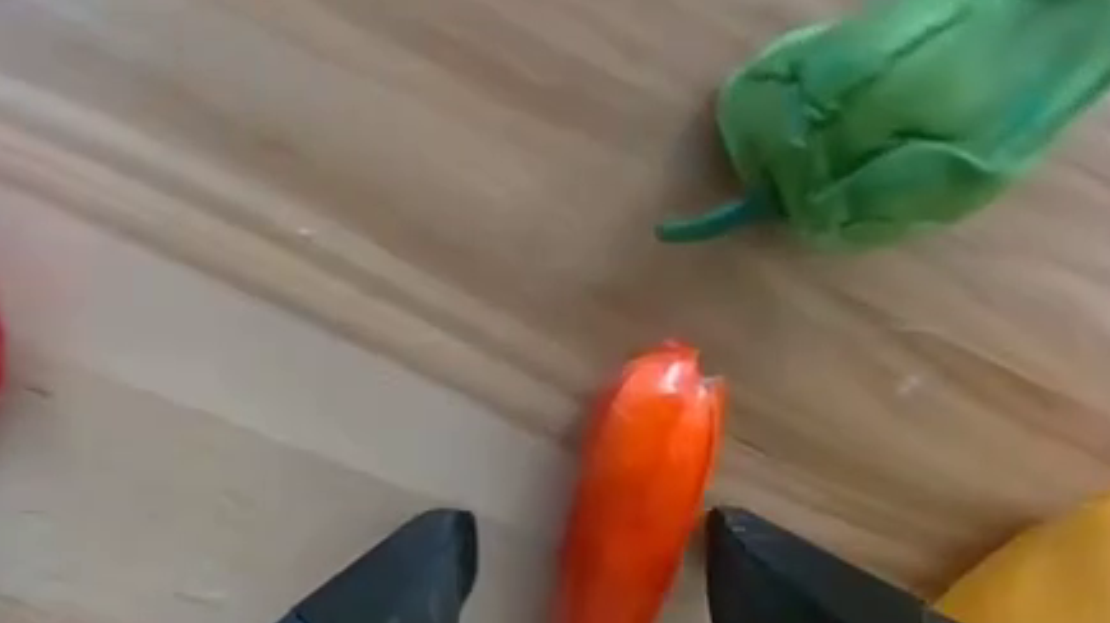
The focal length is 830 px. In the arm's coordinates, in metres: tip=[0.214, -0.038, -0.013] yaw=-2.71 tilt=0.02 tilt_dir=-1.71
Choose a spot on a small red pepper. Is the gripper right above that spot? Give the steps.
Small red pepper: pixel (657, 425)
Where the gripper would land: (594, 542)
Offset right in the picture: about 0.006 m
Offset up in the picture: about 0.020 m
Picture right, in the arm's axes = (cos(yaw), sin(yaw)) = (cos(-2.71), sin(-2.71)) = (-0.908, -0.418)
Picture up, in the arm's axes = (-sin(yaw), cos(yaw)) = (0.418, -0.908)
Move = offset right * picture right + offset up * picture up = 0.006 * (-0.908, -0.418) + 0.020 * (0.418, -0.908) = (0.003, -0.021) m
Target = tip + move = (0.214, -0.038) + (0.003, -0.021) = (0.217, -0.059) m
Length of the move = sqrt(0.003^2 + (-0.021)^2) = 0.021 m
Lined up (within 0.02 m)? 0.021 >= 0.02, so no
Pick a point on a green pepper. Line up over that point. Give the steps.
Green pepper: pixel (899, 105)
Where the gripper would land: (594, 542)
Offset right in the picture: about 0.026 m
Offset up in the picture: about 0.055 m
Picture right, in the arm's axes = (cos(yaw), sin(yaw)) = (cos(-2.71), sin(-2.71)) = (-0.908, -0.418)
Picture up, in the arm's axes = (-sin(yaw), cos(yaw)) = (0.418, -0.908)
Move = offset right * picture right + offset up * picture up = 0.026 * (-0.908, -0.418) + 0.055 * (0.418, -0.908) = (-0.001, -0.061) m
Target = tip + move = (0.214, -0.038) + (-0.001, -0.061) = (0.213, -0.099) m
Length of the move = sqrt((-0.001)^2 + (-0.061)^2) = 0.061 m
Lined up already (within 0.02 m)? 0.061 >= 0.02, so no
